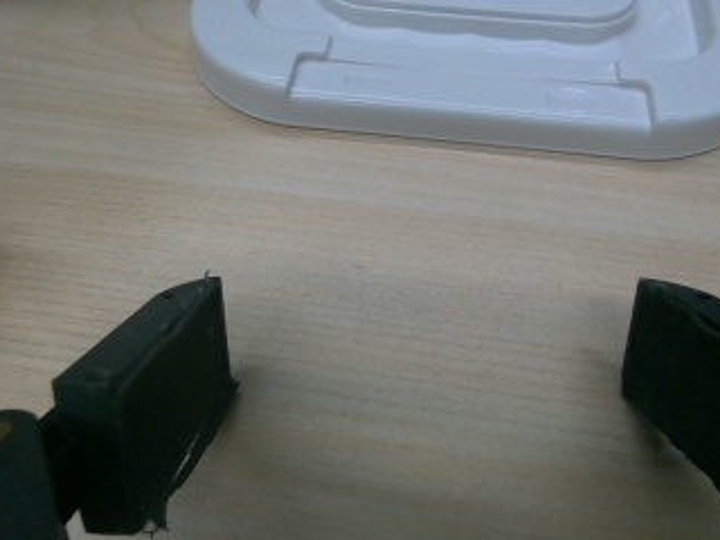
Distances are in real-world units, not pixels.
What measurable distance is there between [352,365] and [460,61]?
0.09 meters

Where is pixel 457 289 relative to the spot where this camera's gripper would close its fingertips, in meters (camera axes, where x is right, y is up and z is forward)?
(0.008, 0.002, -0.002)

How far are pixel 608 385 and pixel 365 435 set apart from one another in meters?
0.05

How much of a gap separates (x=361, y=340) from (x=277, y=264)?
2.7 cm

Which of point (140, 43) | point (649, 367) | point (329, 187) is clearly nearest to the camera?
point (649, 367)

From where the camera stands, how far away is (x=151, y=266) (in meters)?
0.12

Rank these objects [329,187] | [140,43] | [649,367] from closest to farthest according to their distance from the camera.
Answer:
[649,367], [329,187], [140,43]

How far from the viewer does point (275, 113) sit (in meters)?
0.13

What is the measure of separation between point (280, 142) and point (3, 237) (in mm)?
71

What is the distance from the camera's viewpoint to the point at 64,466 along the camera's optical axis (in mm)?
56

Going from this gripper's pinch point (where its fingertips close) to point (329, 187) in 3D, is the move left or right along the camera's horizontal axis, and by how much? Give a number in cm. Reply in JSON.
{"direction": "left", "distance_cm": 2.1}

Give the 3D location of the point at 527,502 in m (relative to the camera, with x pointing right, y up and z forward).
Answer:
(0.031, -0.042, 0.087)

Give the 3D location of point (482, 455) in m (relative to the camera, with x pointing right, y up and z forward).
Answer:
(0.023, -0.035, 0.092)

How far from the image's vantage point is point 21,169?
0.13 m

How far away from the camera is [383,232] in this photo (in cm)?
11.8

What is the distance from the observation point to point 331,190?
12.5cm

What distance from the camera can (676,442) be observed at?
0.07 meters

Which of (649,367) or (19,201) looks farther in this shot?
(19,201)

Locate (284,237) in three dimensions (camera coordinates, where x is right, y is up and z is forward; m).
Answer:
(-0.018, 0.008, 0.118)

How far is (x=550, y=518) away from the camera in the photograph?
0.282 feet

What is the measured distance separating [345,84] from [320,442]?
3.49 inches

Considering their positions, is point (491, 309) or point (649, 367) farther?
point (491, 309)

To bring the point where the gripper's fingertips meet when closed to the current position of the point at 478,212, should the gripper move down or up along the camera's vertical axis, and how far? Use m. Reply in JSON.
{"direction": "up", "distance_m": 0.021}

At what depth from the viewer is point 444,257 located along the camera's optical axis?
11.4cm

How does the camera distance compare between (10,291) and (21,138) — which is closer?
(10,291)

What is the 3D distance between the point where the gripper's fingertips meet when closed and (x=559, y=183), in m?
0.05
